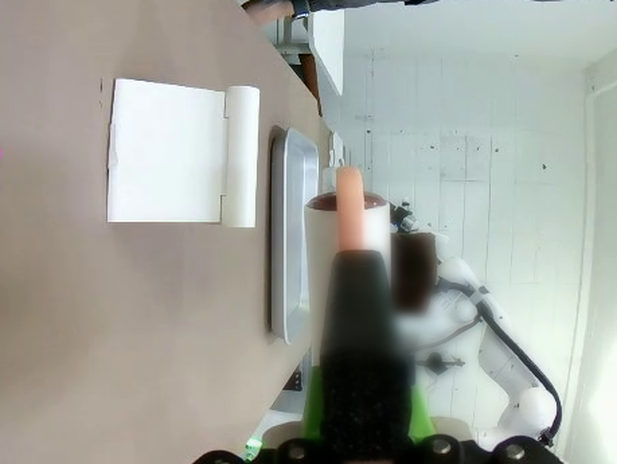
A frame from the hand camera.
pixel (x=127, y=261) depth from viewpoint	14.0 inches
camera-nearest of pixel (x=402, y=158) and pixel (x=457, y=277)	Pixel (x=457, y=277)
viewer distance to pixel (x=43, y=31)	9.4 inches
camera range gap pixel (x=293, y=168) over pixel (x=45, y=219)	25.4 inches
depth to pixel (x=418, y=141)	146.6 inches
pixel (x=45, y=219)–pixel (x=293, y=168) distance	26.3 inches
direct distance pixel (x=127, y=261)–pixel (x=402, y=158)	140.1 inches
